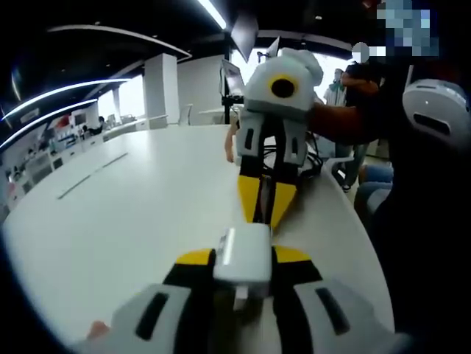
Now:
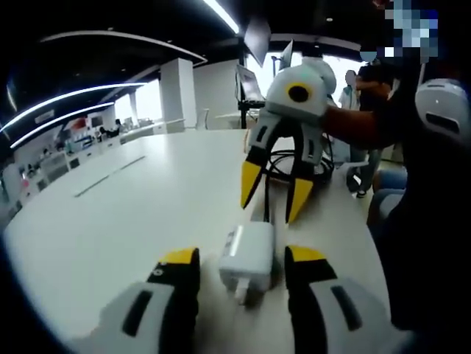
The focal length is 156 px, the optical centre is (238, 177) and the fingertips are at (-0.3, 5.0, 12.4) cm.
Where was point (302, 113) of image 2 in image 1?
[287, 110]
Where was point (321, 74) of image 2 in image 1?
[307, 64]
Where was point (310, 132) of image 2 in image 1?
[294, 129]
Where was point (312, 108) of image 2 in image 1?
[298, 103]
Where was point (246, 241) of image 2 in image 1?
[241, 246]
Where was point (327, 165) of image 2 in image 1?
[315, 160]
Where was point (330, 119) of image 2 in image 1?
[316, 115]
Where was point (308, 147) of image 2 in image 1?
[291, 145]
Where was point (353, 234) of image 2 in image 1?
[345, 231]
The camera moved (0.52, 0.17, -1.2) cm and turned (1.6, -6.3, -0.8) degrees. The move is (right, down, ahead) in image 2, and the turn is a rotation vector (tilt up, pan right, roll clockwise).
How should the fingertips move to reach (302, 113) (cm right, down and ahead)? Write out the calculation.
Same point in image 1: (287, 110)
Lens distortion: too large to triangulate
Estimated depth ≈ 16.6 cm
Right of the camera ≈ 7.7 cm
Down from the camera ≈ -7.6 cm
From the fingertips = (right, down, depth) - fingertips = (7.7, -7.6, 16.6) - (-0.3, 5.0, 12.4) = (8.0, -12.6, 4.2) cm
Would closing now pinch that exact spot? no
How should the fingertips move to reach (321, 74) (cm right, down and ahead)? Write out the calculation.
Same point in image 1: (307, 64)
Lens distortion: too large to triangulate
Estimated depth ≈ 13.7 cm
Right of the camera ≈ 10.0 cm
Down from the camera ≈ -12.4 cm
From the fingertips = (right, down, depth) - fingertips = (10.0, -12.4, 13.7) - (-0.3, 5.0, 12.4) = (10.3, -17.4, 1.3) cm
Would closing now pinch that exact spot? no
